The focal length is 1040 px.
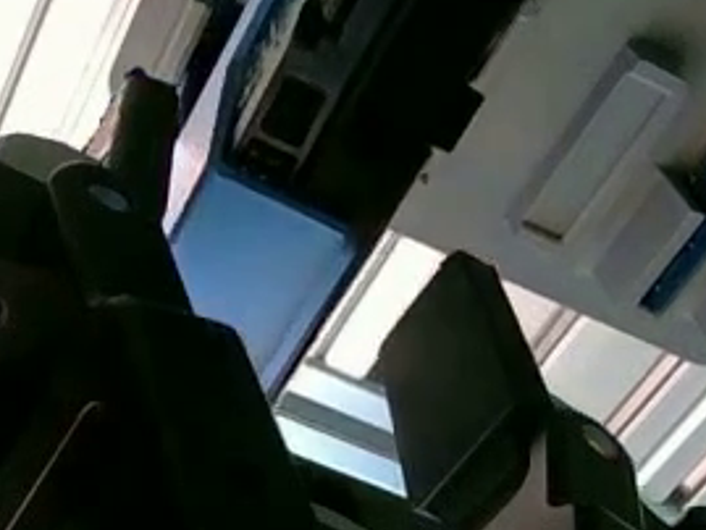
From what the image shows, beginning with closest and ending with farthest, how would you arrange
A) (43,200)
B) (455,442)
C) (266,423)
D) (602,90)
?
1. (266,423)
2. (43,200)
3. (455,442)
4. (602,90)

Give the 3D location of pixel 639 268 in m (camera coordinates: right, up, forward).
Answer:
(0.075, -0.001, 0.289)

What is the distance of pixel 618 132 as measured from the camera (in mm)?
281

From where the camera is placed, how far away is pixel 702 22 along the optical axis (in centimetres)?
27.6

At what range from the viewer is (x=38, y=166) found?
115mm

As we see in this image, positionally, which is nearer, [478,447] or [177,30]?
[478,447]

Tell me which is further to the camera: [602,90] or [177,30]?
[602,90]

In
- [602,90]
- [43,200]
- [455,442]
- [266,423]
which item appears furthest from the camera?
[602,90]

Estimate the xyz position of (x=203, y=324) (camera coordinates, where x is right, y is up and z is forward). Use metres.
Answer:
(-0.014, -0.006, 0.096)

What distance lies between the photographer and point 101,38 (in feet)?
0.898

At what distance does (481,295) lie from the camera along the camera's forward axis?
0.478 ft

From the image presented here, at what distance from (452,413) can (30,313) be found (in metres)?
0.058

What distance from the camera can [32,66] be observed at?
0.276 meters

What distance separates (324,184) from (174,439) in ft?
0.184

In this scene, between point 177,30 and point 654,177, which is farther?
point 654,177

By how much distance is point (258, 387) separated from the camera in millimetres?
91

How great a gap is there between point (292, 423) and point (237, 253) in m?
0.215

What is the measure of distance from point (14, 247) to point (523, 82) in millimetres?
195

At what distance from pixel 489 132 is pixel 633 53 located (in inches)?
1.59

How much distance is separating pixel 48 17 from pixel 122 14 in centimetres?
2.0

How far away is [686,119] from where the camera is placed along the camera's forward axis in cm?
29.0

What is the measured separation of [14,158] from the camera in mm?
115

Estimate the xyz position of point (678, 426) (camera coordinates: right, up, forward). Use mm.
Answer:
(106, -53, 356)
